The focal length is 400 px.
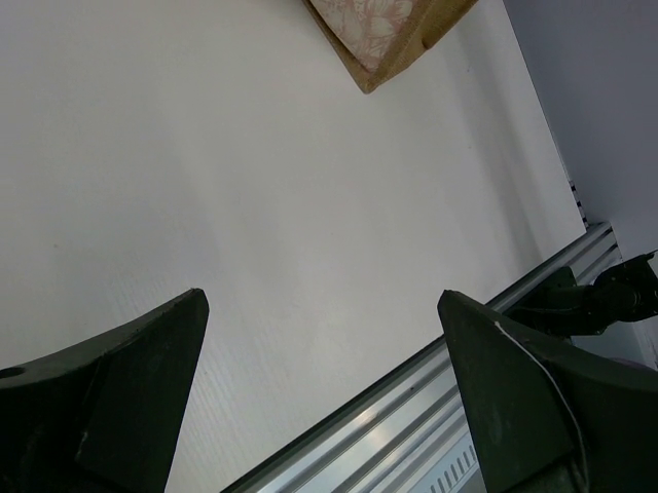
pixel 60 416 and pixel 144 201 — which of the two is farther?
pixel 144 201

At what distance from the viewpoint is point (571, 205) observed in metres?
0.656

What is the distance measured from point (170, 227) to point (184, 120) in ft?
0.286

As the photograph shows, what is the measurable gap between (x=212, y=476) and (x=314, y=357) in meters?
0.113

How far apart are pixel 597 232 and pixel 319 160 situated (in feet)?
1.879

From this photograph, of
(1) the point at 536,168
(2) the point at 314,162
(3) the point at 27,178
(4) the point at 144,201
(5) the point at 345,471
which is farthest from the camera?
(1) the point at 536,168

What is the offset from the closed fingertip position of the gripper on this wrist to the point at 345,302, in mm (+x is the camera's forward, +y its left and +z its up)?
(217, -16, -28)

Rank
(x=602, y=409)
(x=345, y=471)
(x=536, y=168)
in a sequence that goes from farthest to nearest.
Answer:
(x=536, y=168) > (x=345, y=471) > (x=602, y=409)

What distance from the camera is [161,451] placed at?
109mm

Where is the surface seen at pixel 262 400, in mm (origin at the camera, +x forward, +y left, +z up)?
(306, 52, -115)

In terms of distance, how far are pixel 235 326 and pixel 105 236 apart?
11.0 cm

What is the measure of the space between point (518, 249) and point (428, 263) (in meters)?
0.184

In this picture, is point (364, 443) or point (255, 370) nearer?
point (255, 370)

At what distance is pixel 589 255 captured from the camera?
65.5 cm

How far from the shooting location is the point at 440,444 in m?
0.399

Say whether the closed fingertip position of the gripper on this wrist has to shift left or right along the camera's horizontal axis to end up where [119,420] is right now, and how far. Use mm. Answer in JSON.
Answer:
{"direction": "left", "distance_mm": 44}

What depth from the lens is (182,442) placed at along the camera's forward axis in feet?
0.883

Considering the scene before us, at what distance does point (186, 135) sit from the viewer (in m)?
0.310

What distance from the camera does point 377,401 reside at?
366 millimetres

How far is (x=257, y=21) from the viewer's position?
36.9cm

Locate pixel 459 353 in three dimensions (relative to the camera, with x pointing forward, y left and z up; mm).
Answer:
(132, -42, -34)

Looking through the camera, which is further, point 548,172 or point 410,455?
point 548,172

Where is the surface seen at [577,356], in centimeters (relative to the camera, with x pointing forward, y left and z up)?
(8.7, -5.4, -2.3)

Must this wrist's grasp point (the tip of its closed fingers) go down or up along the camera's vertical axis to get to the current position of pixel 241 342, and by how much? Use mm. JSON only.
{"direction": "down", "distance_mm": 51}

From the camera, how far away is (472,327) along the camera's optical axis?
0.121 meters

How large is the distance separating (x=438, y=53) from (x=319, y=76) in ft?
0.704

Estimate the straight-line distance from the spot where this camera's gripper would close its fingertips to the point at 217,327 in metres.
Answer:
0.173
